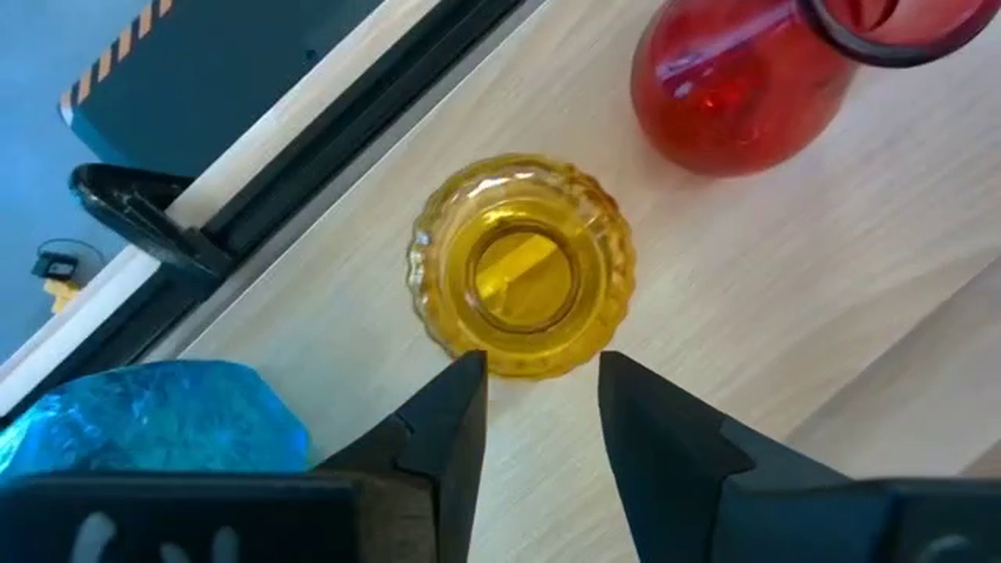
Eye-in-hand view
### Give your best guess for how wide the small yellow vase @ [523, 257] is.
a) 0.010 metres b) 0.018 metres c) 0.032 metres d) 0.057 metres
d) 0.057 metres

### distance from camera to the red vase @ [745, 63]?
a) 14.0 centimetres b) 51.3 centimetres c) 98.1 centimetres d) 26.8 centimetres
a) 14.0 centimetres

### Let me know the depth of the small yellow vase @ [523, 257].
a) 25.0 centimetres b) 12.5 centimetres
b) 12.5 centimetres

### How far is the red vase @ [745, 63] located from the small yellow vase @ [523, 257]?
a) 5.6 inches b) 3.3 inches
b) 3.3 inches

